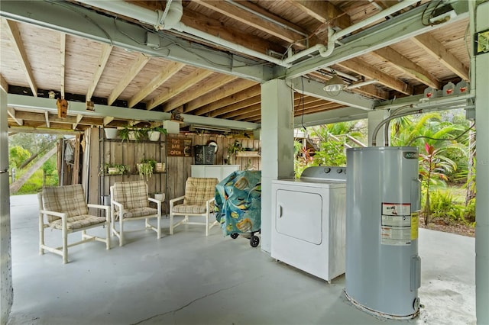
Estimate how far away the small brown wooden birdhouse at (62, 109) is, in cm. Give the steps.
Endpoints: (61, 98), (61, 118)
Real span ≈ 35.9 cm
Span in the image = 118 - 98 = 20 px
Focal length ≈ 240 px
Distance from the camera = focal length × real span / span in the image = 240 × 35.9 / 20 = 430.8 cm
